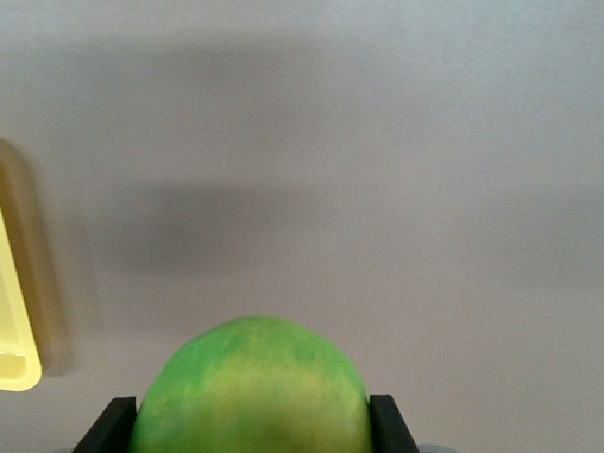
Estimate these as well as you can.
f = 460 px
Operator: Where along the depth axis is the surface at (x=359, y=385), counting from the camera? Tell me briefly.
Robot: Around 0.142 meters.
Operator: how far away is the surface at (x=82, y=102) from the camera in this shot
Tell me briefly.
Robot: I'd say 0.366 meters.
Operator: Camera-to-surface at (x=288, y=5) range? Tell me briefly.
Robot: I'd estimate 0.329 meters.
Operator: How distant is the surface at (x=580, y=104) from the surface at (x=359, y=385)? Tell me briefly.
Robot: Around 0.306 meters.
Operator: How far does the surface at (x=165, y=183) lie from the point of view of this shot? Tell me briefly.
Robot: About 0.389 meters from the camera.
